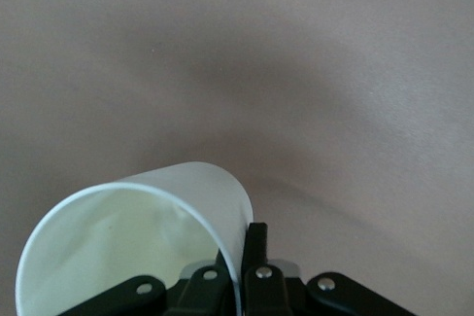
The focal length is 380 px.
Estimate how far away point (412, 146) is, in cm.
21.3
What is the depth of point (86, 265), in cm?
14.9
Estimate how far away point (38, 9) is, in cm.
23.3
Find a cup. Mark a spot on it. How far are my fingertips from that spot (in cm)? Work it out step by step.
Where the fingertips would meet: pixel (245, 243), depth ≈ 16.4 cm
Cup: pixel (156, 222), depth ≈ 19.4 cm
Ahead = object depth − fingertip depth = 19.4 − 16.4 = 3.0 cm
Right of the fingertips ≈ -4.8 cm
Down from the fingertips ≈ 0.0 cm
Distance = √(ahead² + right² + down²) = √(3.0² + (-4.8)² + 0.0²) = 5.7 cm
